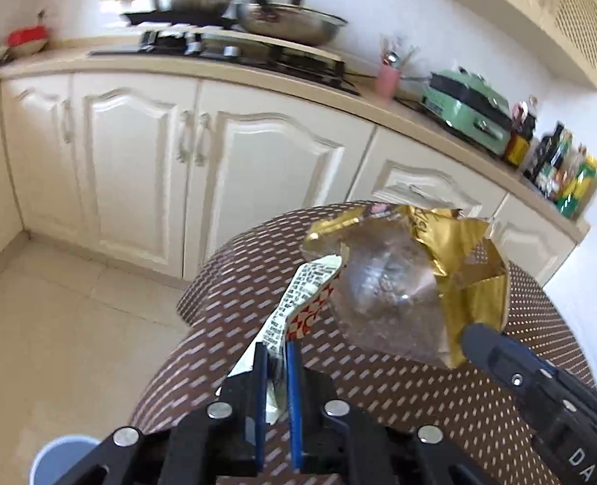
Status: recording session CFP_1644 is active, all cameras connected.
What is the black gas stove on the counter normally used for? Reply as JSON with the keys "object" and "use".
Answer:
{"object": "gas stove", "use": "cooking food"}
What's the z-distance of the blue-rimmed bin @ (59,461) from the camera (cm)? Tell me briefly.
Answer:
34 centimetres, roughly.
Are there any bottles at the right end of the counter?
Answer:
Yes, several bottles stand at the right end of the counter.
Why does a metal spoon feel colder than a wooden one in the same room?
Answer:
Metal conducts heat away from your hand faster than wood does.
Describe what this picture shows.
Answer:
A black gripper holds a crumpled piece of printed paper, and a second gripper at the right holds a clear and gold wrapper, above a brown patterned surface in a kitchen with white cabinets.
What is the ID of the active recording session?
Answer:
CFP_1644
